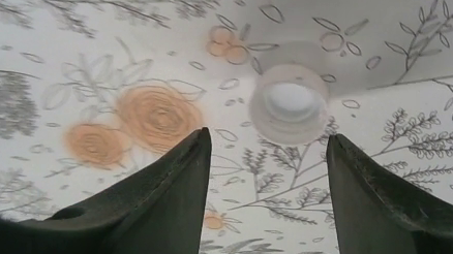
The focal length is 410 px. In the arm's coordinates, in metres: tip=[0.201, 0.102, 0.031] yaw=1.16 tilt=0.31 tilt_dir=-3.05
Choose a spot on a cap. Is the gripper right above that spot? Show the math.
Cap: pixel (290, 103)
Where the gripper would land: (277, 102)
Gap right in the image ≈ 0.005 m
Gap up in the image ≈ 0.001 m
Image right, in the arm's axes = (cos(yaw), sin(yaw)) = (cos(1.16), sin(1.16)) = (0.399, 0.917)
Image up, in the arm's axes = (-sin(yaw), cos(yaw)) = (-0.917, 0.399)
Move = gap right × image right + gap up × image up = 0.005 × (0.399, 0.917) + 0.001 × (-0.917, 0.399) = (0.001, 0.005) m
New position = tip + move = (0.201, 0.102) + (0.001, 0.005) = (0.202, 0.107) m
Distance to move = √(0.001² + 0.005²) = 0.005 m
Lined up (within 0.02 m)? 0.005 < 0.02, so yes
